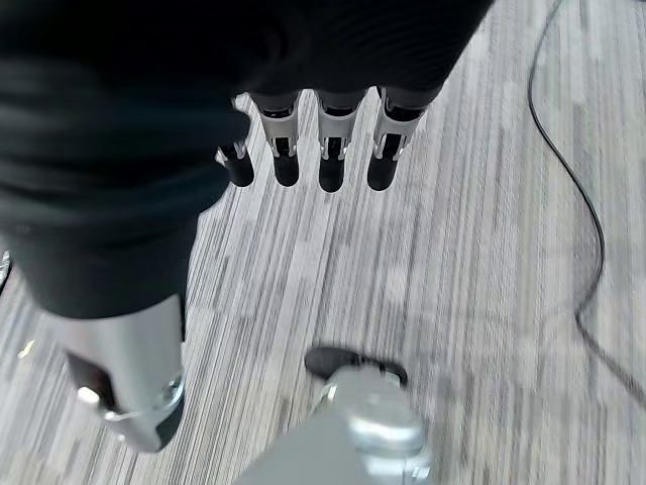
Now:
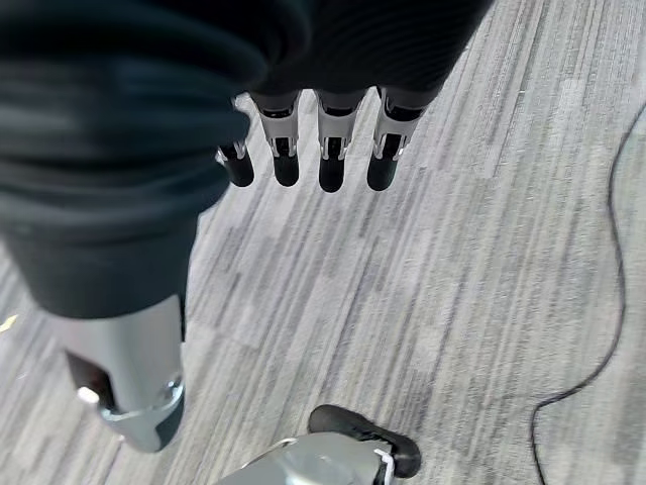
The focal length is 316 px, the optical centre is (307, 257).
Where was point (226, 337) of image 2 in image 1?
[225, 314]
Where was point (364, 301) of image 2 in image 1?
[338, 255]
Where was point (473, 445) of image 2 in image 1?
[449, 351]
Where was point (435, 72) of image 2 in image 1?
on the gripper
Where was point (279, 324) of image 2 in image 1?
[268, 291]
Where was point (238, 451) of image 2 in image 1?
[249, 410]
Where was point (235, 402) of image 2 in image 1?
[241, 367]
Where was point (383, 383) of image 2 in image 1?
[364, 319]
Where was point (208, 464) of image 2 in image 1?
[224, 426]
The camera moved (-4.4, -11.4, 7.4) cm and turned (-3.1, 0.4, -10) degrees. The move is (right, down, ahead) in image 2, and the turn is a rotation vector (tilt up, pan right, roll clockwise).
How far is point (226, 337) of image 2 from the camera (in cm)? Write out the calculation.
Same point in image 1: (225, 314)
Lens distortion: small
Without the rotation = (225, 314) rotated by (3.1, -0.4, 10) degrees = (216, 282)
Disparity in y = 282 − 337 = -55 px
Pixels from centre = 282 − 257 = 25 px
Depth = (focal length × move down − pixels from centre × move ahead) ÷ disparity = (316 × (-11.4) − 25 × 7.4) ÷ (-55) = (-3602.4 − 185) ÷ (-55) = -3787.4 ÷ (-55) = 68.9 cm
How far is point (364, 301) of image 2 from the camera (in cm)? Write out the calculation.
Same point in image 1: (338, 255)
Lens distortion: small
Without the rotation = (338, 255) rotated by (3.1, -0.4, 10) degrees = (337, 243)
Disparity in y = 243 − 301 = -58 px
Pixels from centre = 243 − 257 = -14 px
Depth = (focal length × move down − pixels from centre × move ahead) ÷ disparity = (316 × (-11.4) − (-14) × 7.4) ÷ (-58) = (-3602.4 − (-103.6)) ÷ (-58) = -3498.8 ÷ (-58) = 60.3 cm
